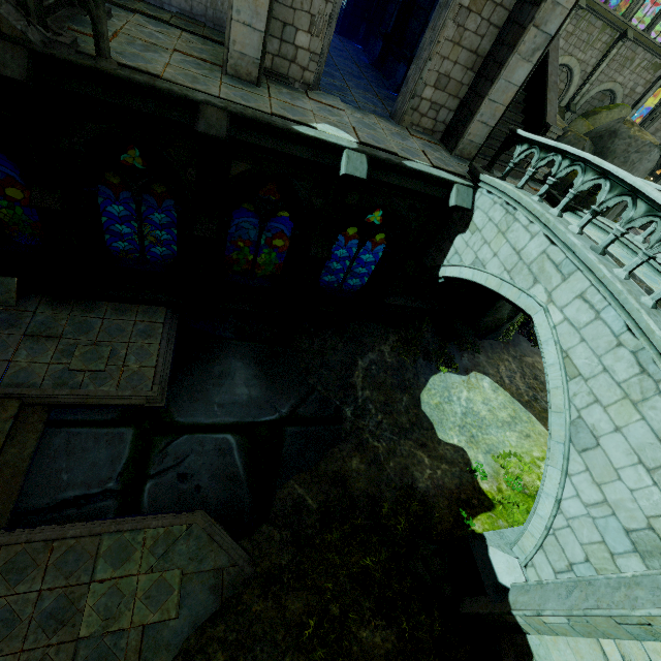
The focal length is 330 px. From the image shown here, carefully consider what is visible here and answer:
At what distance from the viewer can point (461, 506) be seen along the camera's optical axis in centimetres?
925

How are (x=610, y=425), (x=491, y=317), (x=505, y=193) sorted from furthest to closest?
(x=491, y=317) > (x=505, y=193) > (x=610, y=425)

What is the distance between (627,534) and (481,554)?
9.25 feet

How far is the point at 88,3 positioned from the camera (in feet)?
17.6

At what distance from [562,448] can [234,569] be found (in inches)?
281

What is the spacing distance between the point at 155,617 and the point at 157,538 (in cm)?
130

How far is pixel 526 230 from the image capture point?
7.57 m

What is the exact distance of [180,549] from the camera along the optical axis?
22.8ft

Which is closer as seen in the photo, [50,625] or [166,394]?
[50,625]

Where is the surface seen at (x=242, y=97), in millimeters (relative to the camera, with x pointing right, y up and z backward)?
(-1919, 5062, -7184)

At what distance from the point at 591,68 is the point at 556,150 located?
2599 cm

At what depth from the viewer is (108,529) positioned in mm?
6766

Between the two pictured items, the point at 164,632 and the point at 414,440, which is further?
the point at 414,440

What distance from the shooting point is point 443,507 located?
9.27 m

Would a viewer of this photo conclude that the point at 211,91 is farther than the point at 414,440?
No

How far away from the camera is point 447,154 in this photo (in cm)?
1005

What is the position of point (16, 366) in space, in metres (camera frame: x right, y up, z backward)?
(-7.72, -0.87, -8.11)

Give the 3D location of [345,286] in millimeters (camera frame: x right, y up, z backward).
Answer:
(569, 1666, -12547)

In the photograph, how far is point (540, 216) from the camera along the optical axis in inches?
279

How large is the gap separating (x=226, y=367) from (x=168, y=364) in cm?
164

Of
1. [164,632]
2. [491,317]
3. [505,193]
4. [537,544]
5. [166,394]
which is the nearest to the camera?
[164,632]

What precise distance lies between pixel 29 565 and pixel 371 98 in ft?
48.1

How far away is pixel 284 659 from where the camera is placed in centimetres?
625
